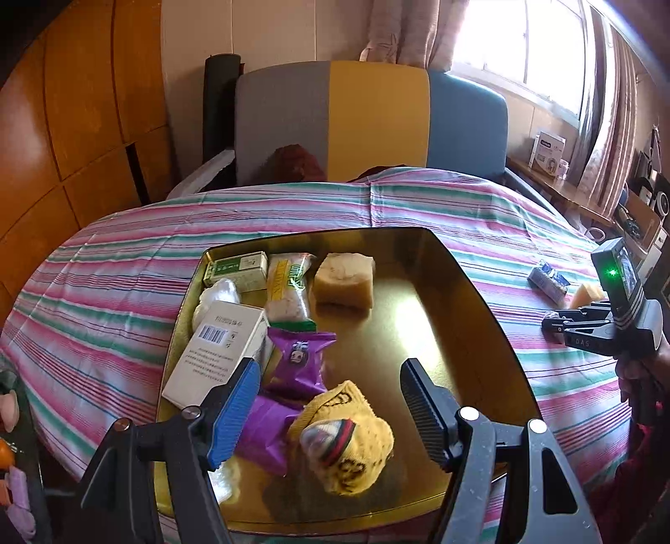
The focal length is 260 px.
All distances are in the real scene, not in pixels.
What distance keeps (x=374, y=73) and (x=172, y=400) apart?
1072mm

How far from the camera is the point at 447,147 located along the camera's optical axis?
31.61 inches

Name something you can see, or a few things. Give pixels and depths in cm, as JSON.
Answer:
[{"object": "yellow sock", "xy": [348, 435], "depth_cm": 13.8}]

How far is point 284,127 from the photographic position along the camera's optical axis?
2.687 ft

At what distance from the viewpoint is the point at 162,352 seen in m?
0.235

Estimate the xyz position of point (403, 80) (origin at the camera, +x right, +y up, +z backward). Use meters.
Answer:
(0.272, 0.788, -0.685)

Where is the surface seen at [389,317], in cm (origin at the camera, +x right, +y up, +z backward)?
(6.4, -2.6, -27.0)

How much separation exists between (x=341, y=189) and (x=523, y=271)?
1.217 ft

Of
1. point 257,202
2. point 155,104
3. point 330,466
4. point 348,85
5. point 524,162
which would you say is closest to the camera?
point 330,466

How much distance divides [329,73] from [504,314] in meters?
0.966

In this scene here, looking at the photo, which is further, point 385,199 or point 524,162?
point 524,162

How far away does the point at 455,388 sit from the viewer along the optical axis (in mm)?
208

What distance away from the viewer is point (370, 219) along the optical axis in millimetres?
416

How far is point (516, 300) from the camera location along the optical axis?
0.292 meters

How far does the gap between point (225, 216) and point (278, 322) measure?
29.5 cm

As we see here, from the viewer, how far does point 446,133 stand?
30.39 inches

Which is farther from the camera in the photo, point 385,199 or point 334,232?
point 385,199

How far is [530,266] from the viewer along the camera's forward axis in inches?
13.78
